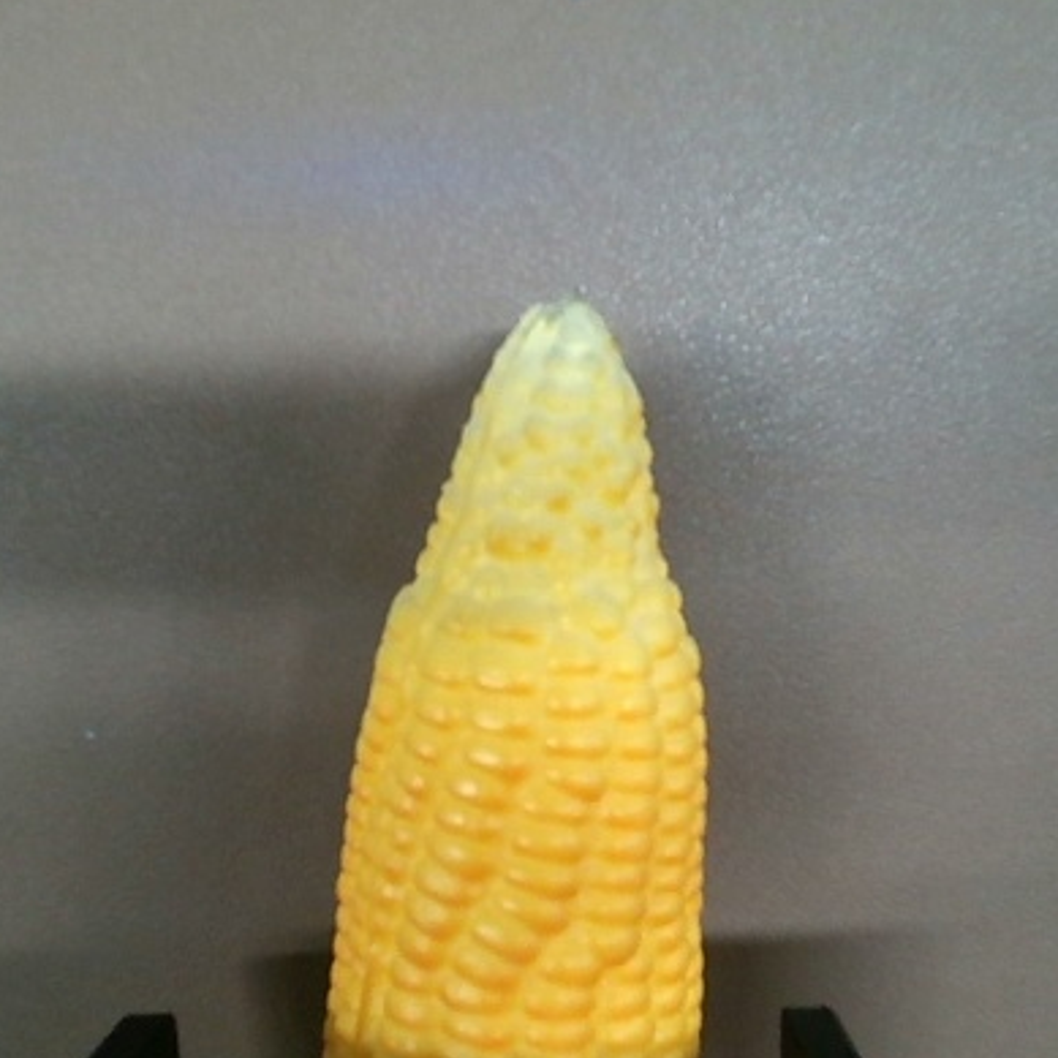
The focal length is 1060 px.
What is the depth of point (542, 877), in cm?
11.1
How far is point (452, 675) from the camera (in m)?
0.112
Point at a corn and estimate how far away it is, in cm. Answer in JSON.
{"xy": [520, 950], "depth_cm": 11.3}
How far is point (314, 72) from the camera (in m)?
0.126
